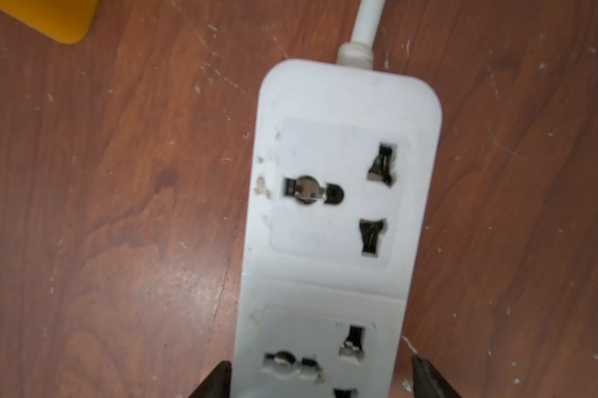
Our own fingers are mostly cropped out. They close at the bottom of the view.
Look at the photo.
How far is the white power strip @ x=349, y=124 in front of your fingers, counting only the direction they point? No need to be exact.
12 mm.
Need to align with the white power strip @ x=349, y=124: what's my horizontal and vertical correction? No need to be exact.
Right by 5 mm, up by 80 mm.
